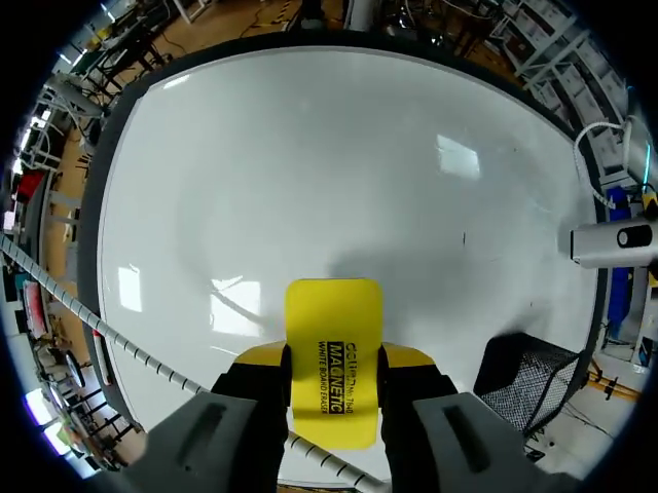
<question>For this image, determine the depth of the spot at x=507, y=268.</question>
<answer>6.8 inches</answer>
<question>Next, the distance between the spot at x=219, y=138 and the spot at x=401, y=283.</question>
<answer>8.7 inches</answer>
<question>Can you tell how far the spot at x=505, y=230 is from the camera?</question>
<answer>6.9 inches</answer>
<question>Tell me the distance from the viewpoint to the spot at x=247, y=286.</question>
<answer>6.6 inches</answer>
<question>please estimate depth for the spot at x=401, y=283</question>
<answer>6.7 inches</answer>
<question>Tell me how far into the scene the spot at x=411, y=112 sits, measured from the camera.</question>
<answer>7.0 inches</answer>
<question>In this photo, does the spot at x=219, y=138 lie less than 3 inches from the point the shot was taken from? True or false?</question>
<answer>False</answer>
